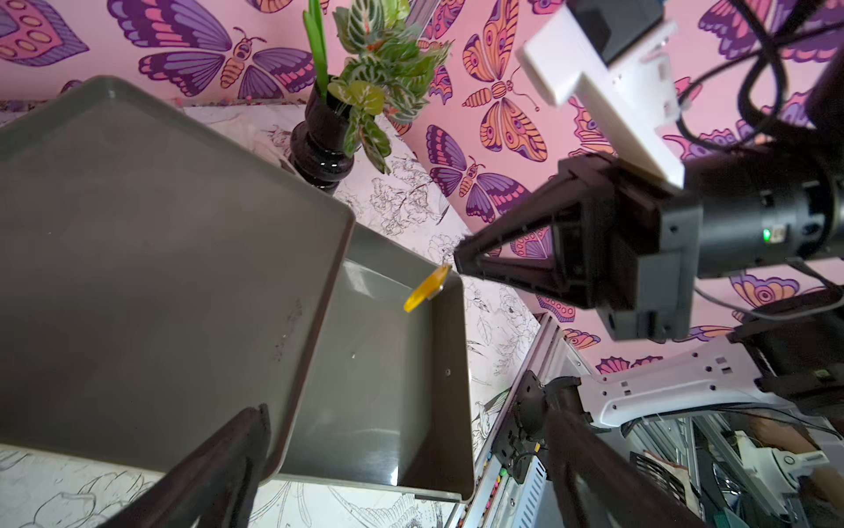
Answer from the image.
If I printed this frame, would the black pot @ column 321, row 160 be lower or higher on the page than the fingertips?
higher
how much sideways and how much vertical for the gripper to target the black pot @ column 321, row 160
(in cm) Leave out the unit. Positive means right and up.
-13.4, 0.9
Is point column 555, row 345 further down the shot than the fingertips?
no
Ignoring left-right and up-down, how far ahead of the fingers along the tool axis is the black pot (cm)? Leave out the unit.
40.7
